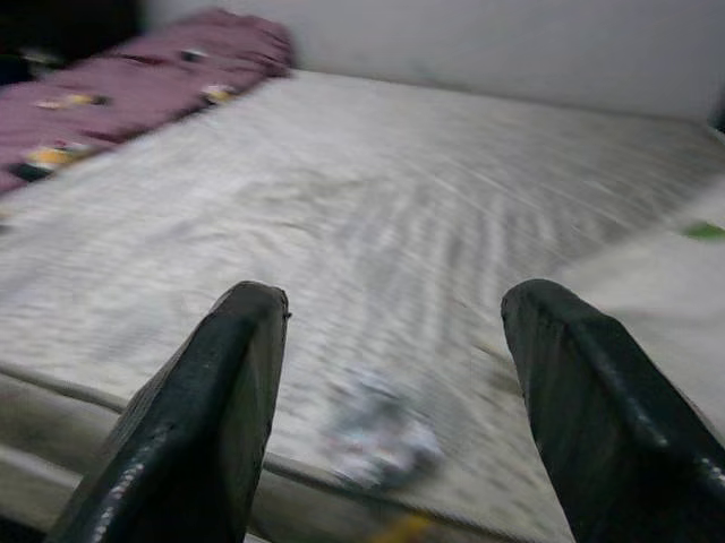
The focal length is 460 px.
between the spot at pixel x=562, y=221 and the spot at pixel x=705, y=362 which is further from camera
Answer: spot at pixel x=562, y=221
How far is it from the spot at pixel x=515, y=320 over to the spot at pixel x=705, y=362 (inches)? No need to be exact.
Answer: 12
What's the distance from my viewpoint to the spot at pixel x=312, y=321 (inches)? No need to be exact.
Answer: 19
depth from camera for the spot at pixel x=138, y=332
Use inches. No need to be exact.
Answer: 18
